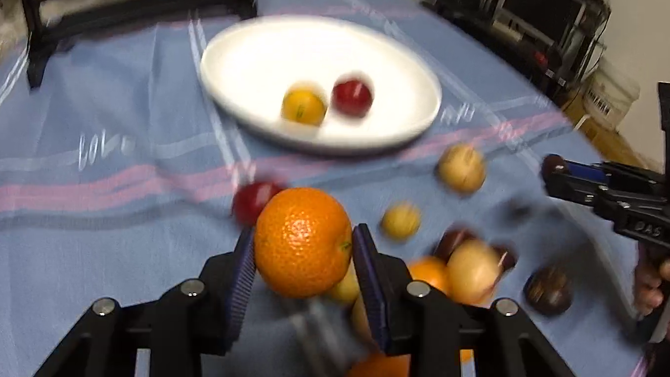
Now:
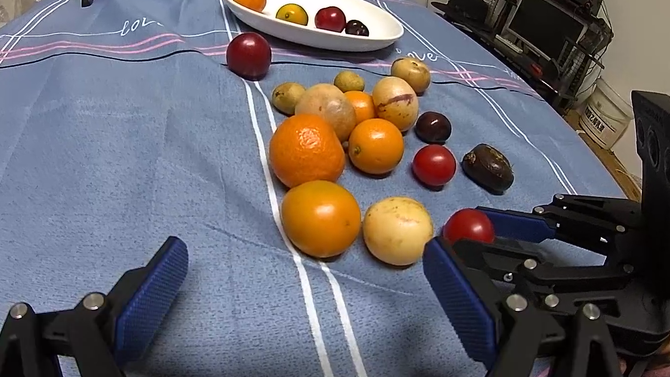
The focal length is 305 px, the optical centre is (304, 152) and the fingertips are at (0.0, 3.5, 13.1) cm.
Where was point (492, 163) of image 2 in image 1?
[555, 293]
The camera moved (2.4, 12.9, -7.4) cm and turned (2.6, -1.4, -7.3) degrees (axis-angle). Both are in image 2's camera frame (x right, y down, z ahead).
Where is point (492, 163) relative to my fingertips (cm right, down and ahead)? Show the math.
In image 1: (555, 293)
Lens distortion: too large to triangulate
Estimated depth: about 21.1 cm
Right of the camera: about 15.1 cm
Down from the camera: about 0.8 cm
Offset = (right, down, depth) - fingertips = (15.1, 0.8, 21.1) - (0.0, 3.5, 13.1) = (15.1, -2.7, 8.0) cm
Would the fingertips close on that exact spot? no
